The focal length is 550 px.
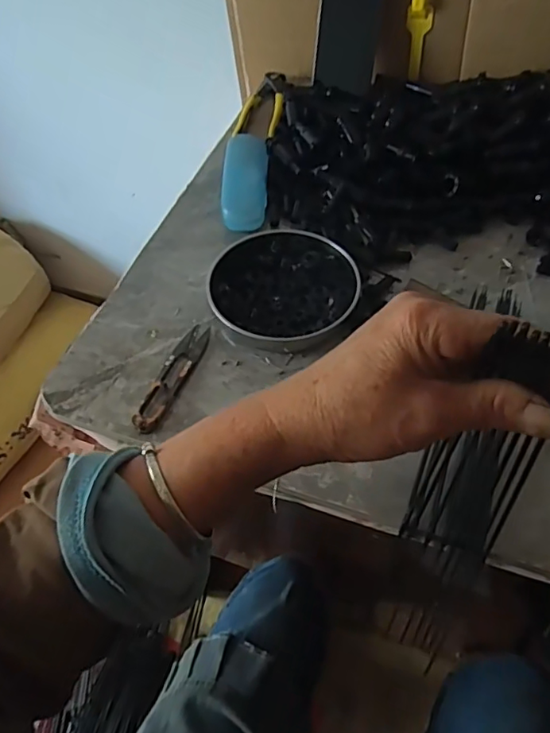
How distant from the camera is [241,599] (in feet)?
2.008

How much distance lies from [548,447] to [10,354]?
1214mm

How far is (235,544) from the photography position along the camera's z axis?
1122mm

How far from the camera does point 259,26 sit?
0.785 metres

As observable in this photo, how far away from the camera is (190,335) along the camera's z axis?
509 mm

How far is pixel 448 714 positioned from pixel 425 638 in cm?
50.0

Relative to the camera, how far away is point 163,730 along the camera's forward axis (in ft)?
1.644

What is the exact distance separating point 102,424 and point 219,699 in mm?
282

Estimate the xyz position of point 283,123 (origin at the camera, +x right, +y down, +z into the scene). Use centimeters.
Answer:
(1.1, -31.4, 70.5)

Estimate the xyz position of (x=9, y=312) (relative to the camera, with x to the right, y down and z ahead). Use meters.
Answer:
(-0.597, -0.122, 1.226)

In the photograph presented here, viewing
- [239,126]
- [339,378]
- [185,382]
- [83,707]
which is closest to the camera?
[339,378]

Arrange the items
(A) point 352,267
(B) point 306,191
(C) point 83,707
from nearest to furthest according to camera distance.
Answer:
(A) point 352,267 < (B) point 306,191 < (C) point 83,707

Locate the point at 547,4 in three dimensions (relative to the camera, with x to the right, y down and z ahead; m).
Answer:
(0.327, -0.434, 0.655)

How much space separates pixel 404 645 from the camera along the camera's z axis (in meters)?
1.013

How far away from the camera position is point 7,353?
1.282 metres

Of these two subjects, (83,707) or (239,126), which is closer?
(239,126)

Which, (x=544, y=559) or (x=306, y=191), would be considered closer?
(x=544, y=559)

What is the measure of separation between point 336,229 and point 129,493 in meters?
0.414

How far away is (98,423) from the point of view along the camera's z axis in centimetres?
45.7

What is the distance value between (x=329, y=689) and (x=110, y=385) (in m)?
0.798

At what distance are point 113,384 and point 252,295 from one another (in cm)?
15.6

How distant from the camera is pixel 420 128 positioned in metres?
0.640

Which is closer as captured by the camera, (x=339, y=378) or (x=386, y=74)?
(x=339, y=378)
